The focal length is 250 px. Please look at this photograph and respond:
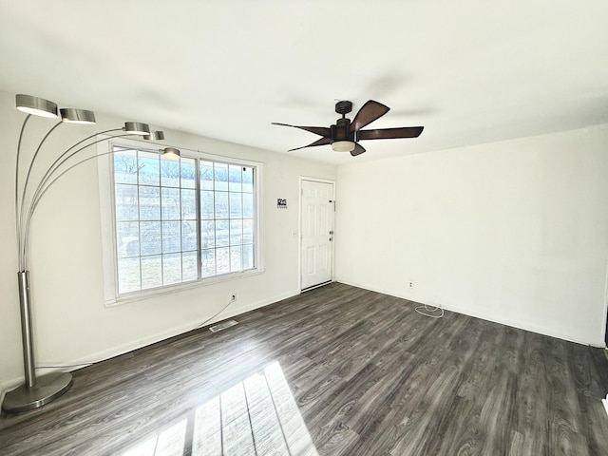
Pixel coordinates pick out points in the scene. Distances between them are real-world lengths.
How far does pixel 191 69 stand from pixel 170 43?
265mm

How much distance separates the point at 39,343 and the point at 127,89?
234 cm

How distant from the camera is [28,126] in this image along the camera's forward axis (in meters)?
2.11

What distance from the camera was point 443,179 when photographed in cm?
380

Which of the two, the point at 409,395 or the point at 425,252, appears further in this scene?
the point at 425,252

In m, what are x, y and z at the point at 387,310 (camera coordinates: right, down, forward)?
(1.29, 1.27, 3.80)

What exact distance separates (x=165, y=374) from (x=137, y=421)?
517 mm

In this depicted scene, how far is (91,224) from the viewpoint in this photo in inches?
95.4

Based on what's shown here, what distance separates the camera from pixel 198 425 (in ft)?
5.79

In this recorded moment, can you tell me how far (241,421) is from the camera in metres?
1.80

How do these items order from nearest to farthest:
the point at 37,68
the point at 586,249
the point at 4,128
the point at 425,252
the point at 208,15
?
the point at 208,15 → the point at 37,68 → the point at 4,128 → the point at 586,249 → the point at 425,252

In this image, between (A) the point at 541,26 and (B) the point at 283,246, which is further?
(B) the point at 283,246

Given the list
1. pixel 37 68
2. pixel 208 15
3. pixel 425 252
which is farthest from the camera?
pixel 425 252

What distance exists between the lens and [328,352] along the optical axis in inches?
104

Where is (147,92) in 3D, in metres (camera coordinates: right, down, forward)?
(-1.28, -1.11, 2.01)

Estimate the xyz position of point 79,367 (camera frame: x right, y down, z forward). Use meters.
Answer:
(-2.17, 1.34, 2.38)

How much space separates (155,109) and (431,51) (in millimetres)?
2357

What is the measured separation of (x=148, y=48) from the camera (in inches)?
57.6

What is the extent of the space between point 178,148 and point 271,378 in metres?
2.71

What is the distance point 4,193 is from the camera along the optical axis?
202cm

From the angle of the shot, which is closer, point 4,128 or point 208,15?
point 208,15

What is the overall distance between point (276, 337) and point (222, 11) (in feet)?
9.70

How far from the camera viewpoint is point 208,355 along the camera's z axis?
8.55 feet
